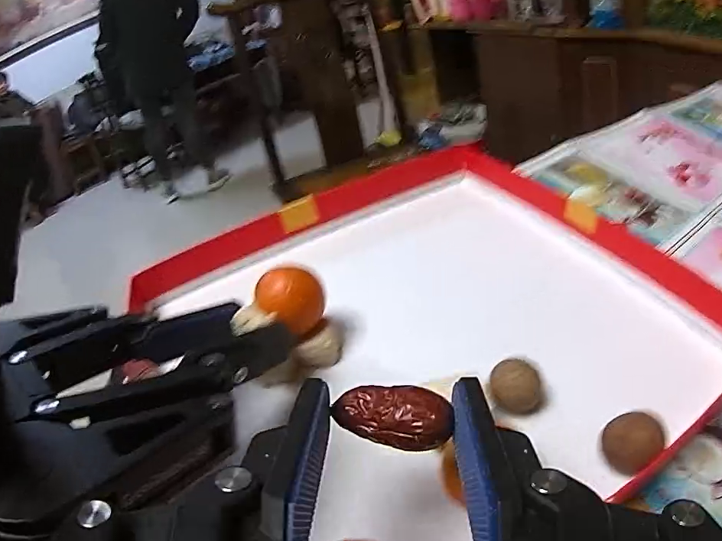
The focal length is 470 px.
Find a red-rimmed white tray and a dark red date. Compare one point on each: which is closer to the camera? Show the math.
Red-rimmed white tray: pixel (680, 275), depth ≈ 20.3 cm
Dark red date: pixel (393, 417), depth ≈ 11.2 cm
Comparison: 11.2 < 20.3
Answer: dark red date
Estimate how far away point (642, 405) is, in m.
0.172
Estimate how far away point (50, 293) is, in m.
1.991
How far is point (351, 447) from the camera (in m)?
0.179
